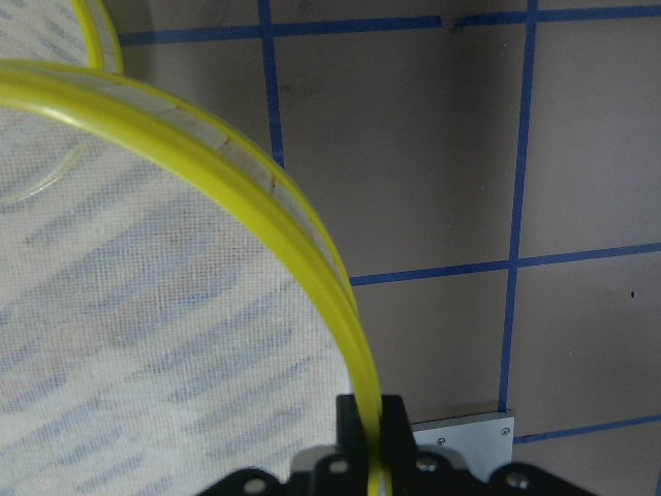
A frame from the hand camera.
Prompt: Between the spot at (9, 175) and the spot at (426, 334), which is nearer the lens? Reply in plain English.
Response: Of the spot at (426, 334) and the spot at (9, 175), the camera is closer to the spot at (9, 175).

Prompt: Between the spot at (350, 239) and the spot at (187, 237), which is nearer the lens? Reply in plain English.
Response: Of the spot at (187, 237) and the spot at (350, 239), the camera is closer to the spot at (187, 237).

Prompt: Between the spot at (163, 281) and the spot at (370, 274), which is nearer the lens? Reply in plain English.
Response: Of the spot at (370, 274) and the spot at (163, 281), the camera is closer to the spot at (163, 281).

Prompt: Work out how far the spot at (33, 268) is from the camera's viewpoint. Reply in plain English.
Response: Seen from the camera, the spot at (33, 268) lies at a depth of 14.9 cm.

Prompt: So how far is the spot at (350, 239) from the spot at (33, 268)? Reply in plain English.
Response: Measured point to point, the spot at (350, 239) and the spot at (33, 268) are 34.6 cm apart.

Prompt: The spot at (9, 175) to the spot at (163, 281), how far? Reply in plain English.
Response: Taking depth into account, the spot at (9, 175) and the spot at (163, 281) are 5.2 cm apart.

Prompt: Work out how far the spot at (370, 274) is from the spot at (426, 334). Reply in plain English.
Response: Measured point to point, the spot at (370, 274) and the spot at (426, 334) are 9.8 cm apart.

